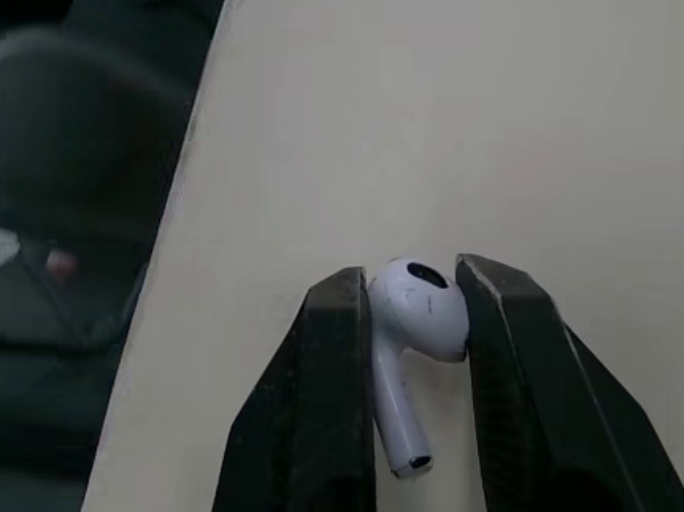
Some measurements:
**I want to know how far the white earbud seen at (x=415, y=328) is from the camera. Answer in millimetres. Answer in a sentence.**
It's 88 millimetres away.

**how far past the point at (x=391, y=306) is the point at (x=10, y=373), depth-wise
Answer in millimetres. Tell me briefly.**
by 791 millimetres

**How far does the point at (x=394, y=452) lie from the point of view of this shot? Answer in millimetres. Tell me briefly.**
83 millimetres from the camera.

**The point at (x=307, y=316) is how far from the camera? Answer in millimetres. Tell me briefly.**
Close to 78 millimetres.

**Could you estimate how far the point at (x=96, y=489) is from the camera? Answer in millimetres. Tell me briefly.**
Depth: 132 millimetres.

